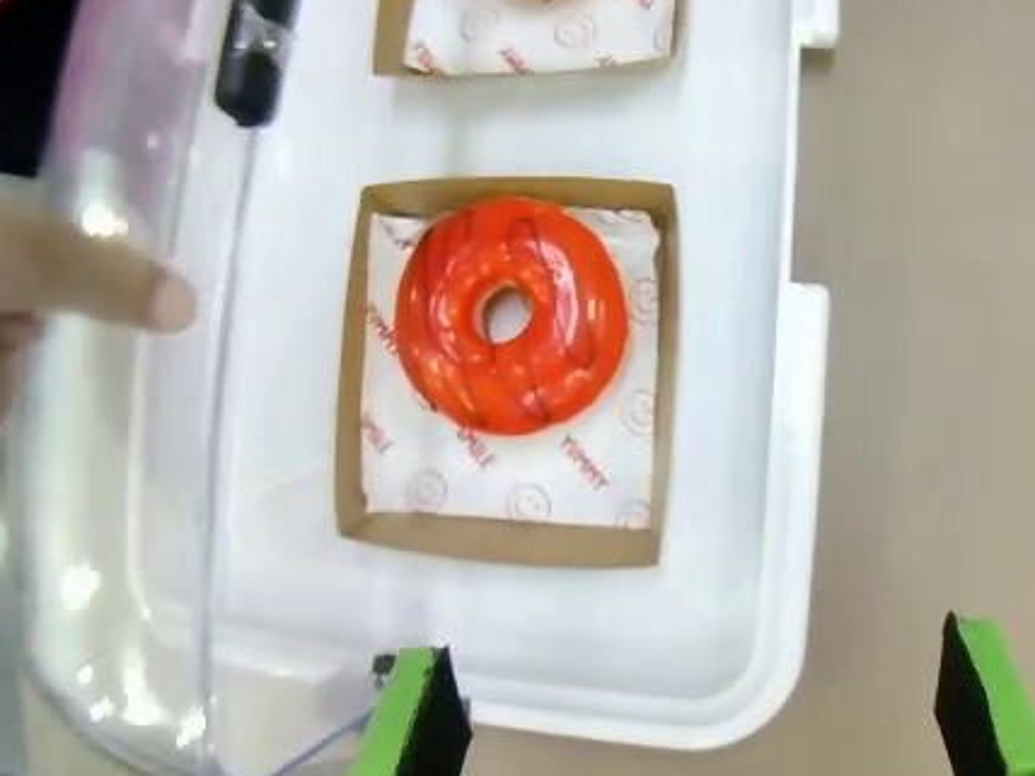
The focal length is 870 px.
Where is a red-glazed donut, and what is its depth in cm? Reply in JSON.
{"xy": [525, 383], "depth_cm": 31.8}
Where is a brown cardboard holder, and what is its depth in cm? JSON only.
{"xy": [489, 540], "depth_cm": 34.4}
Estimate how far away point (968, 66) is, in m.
0.340
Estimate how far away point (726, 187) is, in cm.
34.7
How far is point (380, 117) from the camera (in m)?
0.369
